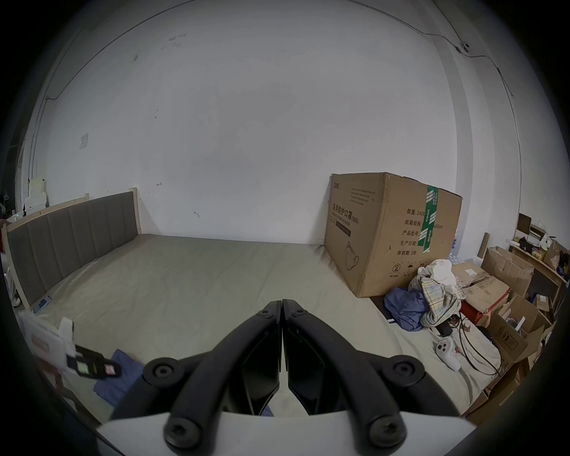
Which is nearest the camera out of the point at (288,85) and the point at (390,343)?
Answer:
the point at (390,343)
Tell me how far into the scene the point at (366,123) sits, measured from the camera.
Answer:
967 millimeters
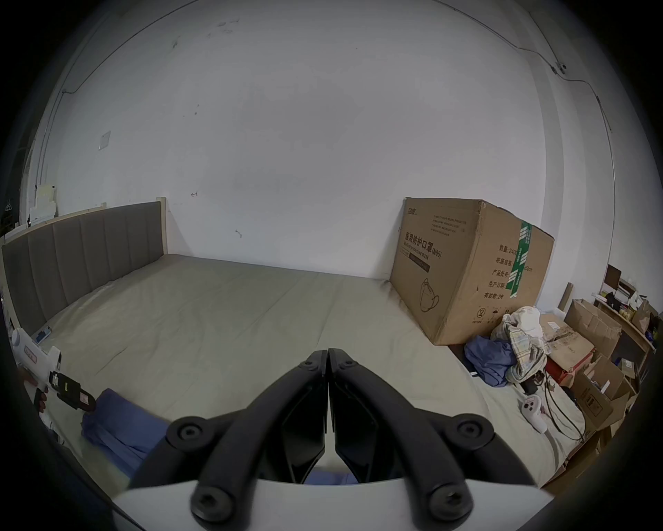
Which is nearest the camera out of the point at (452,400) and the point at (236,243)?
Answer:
the point at (452,400)
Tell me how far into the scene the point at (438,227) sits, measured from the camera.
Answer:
670 millimeters
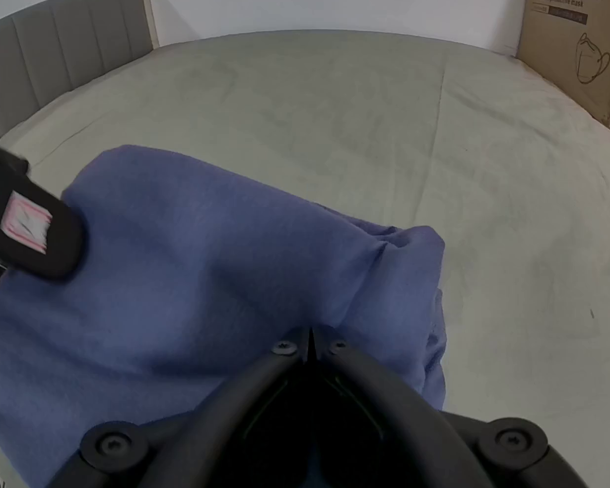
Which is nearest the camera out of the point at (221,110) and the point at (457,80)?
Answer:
the point at (221,110)
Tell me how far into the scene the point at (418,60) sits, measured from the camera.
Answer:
447 millimeters
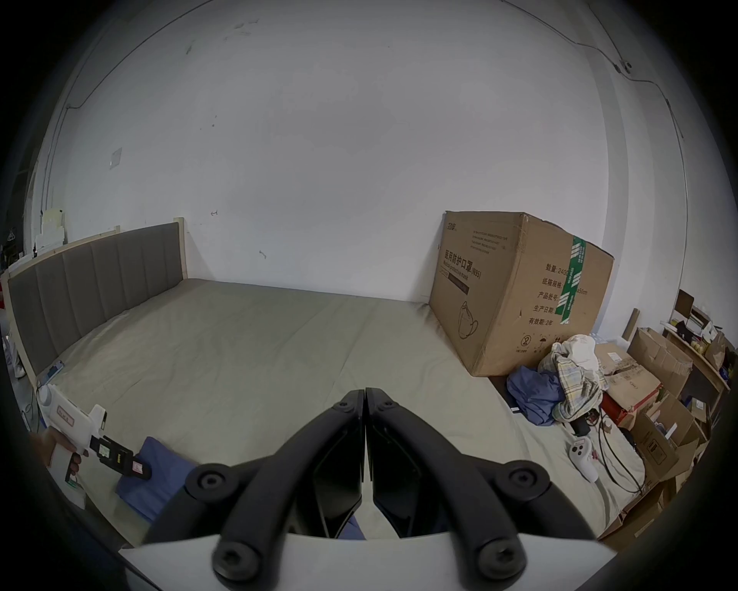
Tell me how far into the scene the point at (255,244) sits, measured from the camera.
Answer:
1054 millimeters
